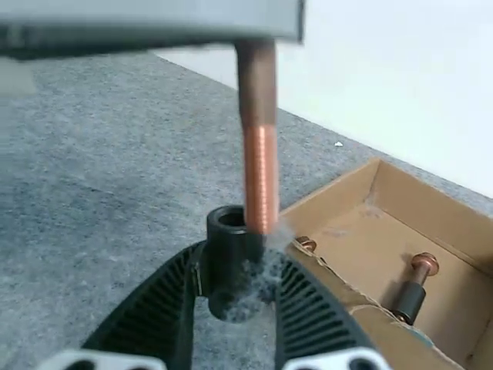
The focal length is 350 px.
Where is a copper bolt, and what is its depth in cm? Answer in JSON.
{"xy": [259, 138], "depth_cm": 9.7}
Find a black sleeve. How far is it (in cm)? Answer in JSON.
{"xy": [229, 263], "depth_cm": 10.7}
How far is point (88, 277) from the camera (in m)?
0.242
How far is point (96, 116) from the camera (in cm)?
41.8
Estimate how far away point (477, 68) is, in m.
0.373
